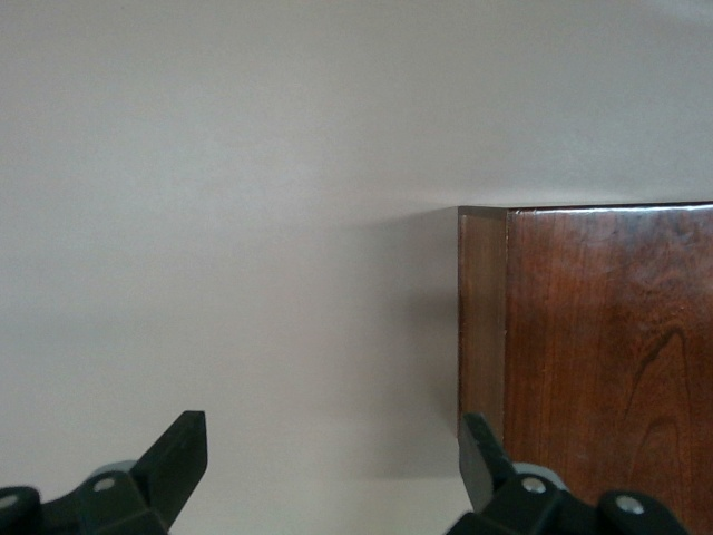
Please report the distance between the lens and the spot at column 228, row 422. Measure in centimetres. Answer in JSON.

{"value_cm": 64.4}

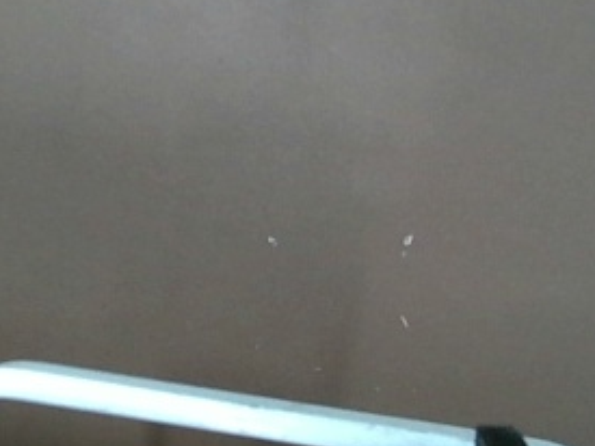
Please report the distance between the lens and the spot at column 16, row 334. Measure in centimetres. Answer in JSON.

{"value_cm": 35.7}

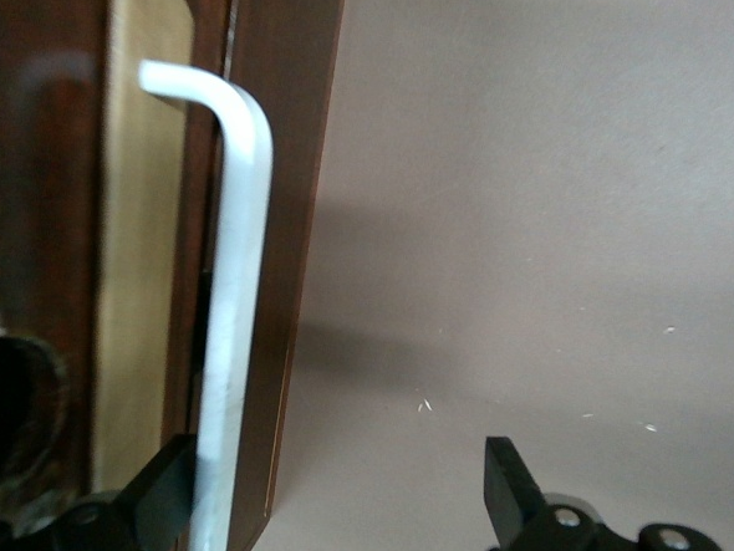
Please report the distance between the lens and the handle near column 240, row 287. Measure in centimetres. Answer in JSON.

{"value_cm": 12.2}

